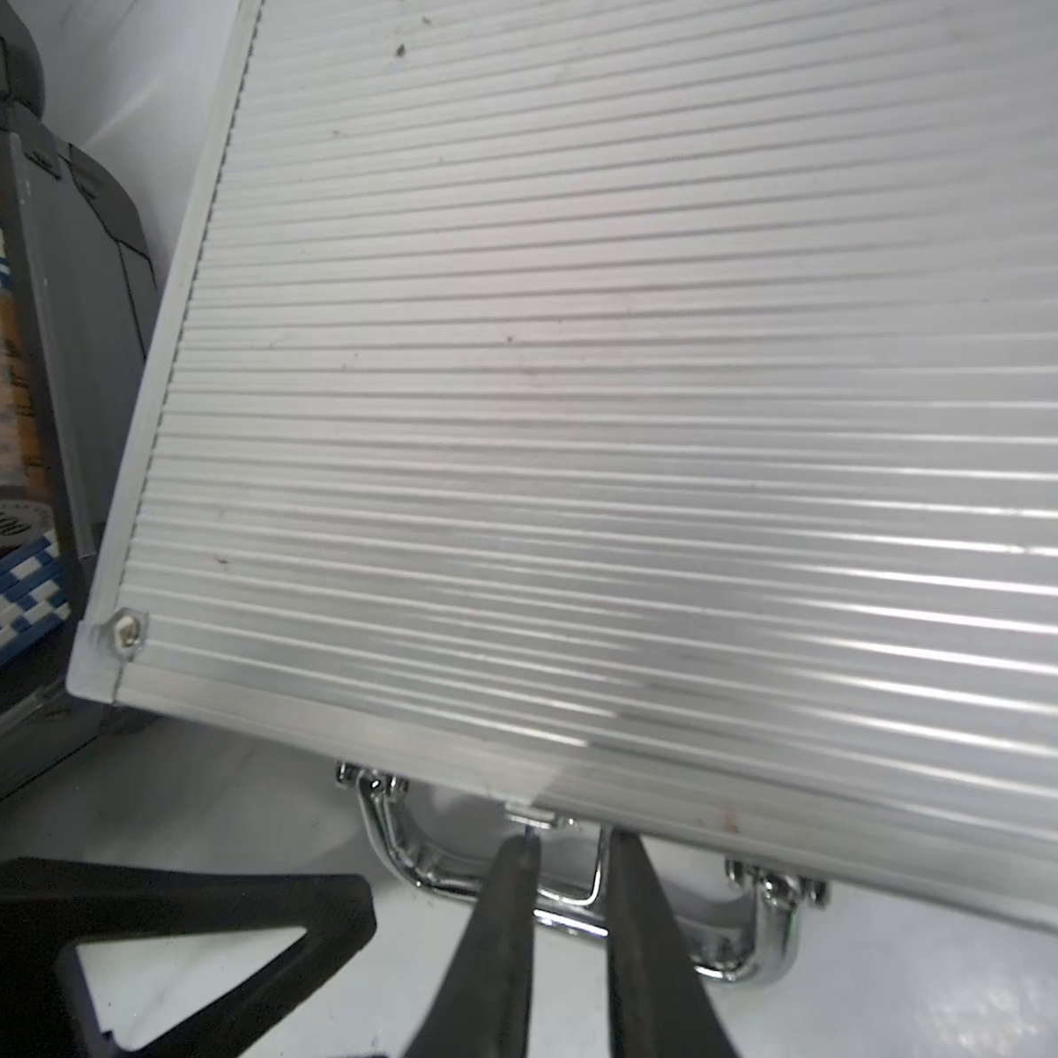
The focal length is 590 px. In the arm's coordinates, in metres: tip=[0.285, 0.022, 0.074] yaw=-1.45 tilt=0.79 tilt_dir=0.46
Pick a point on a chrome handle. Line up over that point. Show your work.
Chrome handle: pixel (744, 953)
Where the gripper would land: (580, 865)
Error right in the picture ≈ 0.021 m
Error up in the picture ≈ -0.028 m
Picture right, in the arm's axes = (cos(yaw), sin(yaw)) = (cos(-1.45), sin(-1.45)) = (0.121, -0.993)
Picture up, in the arm's axes = (-sin(yaw), cos(yaw)) = (0.993, 0.121)
Move = error right × picture right + error up × picture up = 0.021 × (0.121, -0.993) + (-0.028) × (0.993, 0.121) = (-0.025, -0.024) m
Goal = tip + move = (0.285, 0.022) + (-0.025, -0.024) = (0.260, -0.002) m
Distance to move = √((-0.025)² + (-0.024)²) = 0.035 m
Already lined up (within 0.02 m)? 0.035 ≥ 0.02, so no
